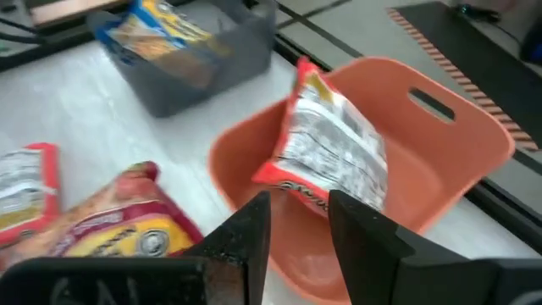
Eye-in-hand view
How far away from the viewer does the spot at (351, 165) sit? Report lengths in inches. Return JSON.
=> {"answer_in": 8}
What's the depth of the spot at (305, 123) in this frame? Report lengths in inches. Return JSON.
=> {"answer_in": 8}
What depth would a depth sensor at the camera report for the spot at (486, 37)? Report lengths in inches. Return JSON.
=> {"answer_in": 72}
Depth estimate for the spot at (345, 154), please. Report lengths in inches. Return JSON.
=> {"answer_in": 8}
